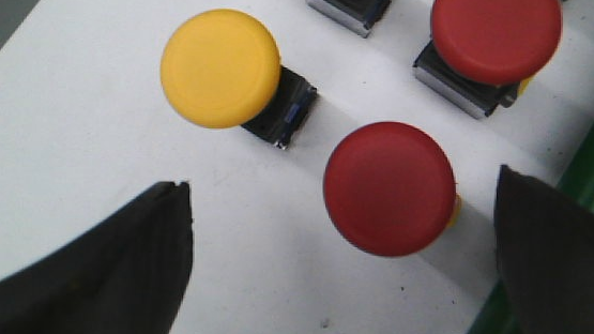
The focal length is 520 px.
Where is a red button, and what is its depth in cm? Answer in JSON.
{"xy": [389, 179], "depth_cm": 15.0}
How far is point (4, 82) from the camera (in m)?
0.251
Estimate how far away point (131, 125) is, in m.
0.240
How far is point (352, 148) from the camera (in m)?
0.153
